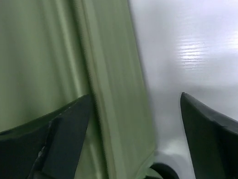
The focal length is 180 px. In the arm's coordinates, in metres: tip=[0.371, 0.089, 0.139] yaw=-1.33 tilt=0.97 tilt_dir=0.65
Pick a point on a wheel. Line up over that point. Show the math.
Wheel: at (166, 173)
Where the gripper would land: (179, 86)
Offset right in the image: about -0.019 m
Offset up in the image: about -0.123 m
Image right, in the arm's axes = (cos(yaw), sin(yaw)) = (cos(-1.33), sin(-1.33)) = (0.238, -0.971)
Image up, in the arm's axes = (-sin(yaw), cos(yaw)) = (0.971, 0.238)
Move = offset right * image right + offset up * image up = -0.019 * (0.238, -0.971) + (-0.123) * (0.971, 0.238) = (-0.124, -0.011) m
Target = tip + move = (0.371, 0.089) + (-0.124, -0.011) = (0.247, 0.078) m
Distance to move = sqrt((-0.124)^2 + (-0.011)^2) = 0.124 m
Lined up to begin with (within 0.02 m)? 0.124 >= 0.02, so no
